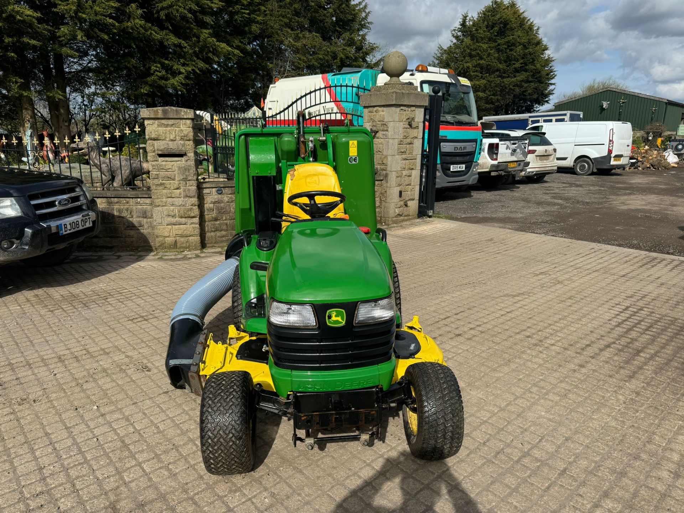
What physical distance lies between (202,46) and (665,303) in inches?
935

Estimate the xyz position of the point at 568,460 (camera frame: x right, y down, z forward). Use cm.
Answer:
(149, 134, 316)

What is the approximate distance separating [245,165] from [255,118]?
248 inches

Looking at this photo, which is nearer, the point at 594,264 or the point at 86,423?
the point at 86,423

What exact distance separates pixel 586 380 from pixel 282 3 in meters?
35.8

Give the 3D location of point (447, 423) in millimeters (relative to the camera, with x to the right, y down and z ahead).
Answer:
(621, 983, 2830)

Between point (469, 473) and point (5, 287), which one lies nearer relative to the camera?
point (469, 473)

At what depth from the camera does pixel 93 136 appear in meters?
8.55

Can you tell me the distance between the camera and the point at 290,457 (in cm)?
319

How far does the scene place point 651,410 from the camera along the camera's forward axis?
3.73 meters

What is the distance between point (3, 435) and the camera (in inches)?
133

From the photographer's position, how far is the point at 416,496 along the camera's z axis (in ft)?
9.35

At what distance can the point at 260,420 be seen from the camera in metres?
3.59

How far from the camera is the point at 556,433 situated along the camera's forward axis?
3.43 m

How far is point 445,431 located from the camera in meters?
2.84

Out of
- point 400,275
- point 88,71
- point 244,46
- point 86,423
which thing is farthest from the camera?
point 244,46

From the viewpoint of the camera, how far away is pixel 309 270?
2.75 m

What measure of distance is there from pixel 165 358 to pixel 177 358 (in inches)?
24.1

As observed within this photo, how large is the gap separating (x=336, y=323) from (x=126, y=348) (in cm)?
298

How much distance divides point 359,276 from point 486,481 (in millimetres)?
1519

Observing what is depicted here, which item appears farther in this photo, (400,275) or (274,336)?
(400,275)

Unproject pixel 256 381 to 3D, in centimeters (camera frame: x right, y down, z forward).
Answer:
(-54, 79, 305)

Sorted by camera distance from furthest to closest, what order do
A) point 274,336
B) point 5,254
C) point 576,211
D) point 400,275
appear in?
point 576,211, point 400,275, point 5,254, point 274,336
